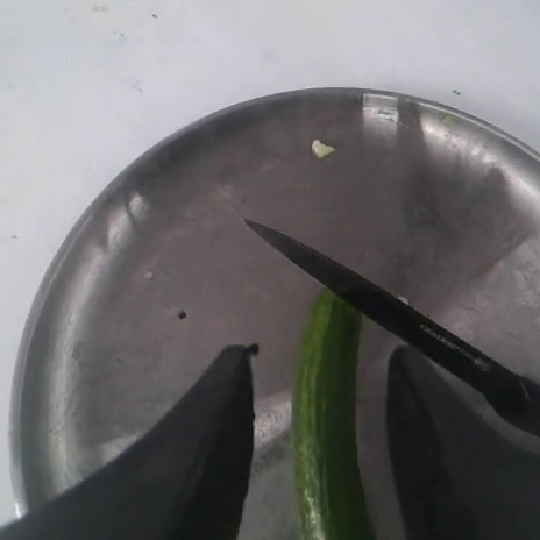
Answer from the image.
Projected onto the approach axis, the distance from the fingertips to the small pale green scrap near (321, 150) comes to 17.1 cm.
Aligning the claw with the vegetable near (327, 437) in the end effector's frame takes 0.3 cm right and 6.7 cm down.
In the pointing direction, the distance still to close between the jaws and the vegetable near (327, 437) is 6.5 cm.
